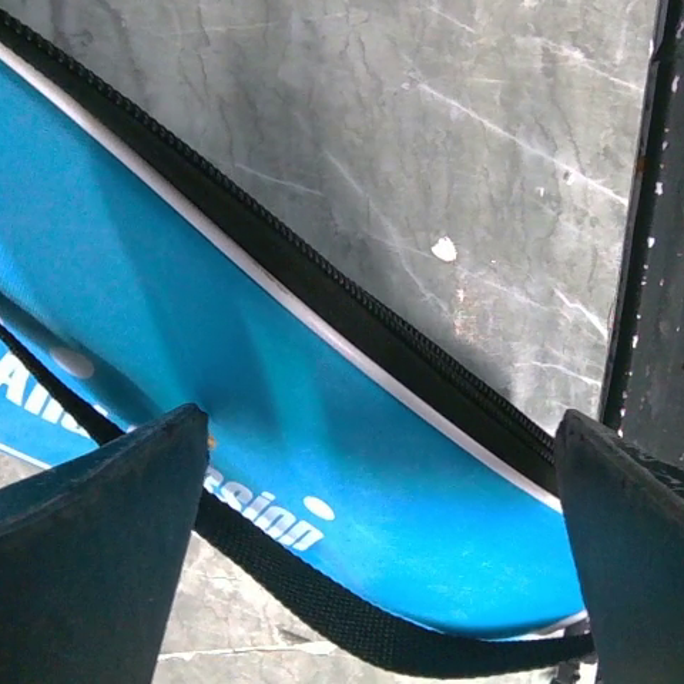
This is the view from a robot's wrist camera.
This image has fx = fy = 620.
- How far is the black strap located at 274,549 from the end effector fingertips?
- Roughly 2.3 in
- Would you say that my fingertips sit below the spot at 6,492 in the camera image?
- No
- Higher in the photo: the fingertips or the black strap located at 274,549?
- The fingertips
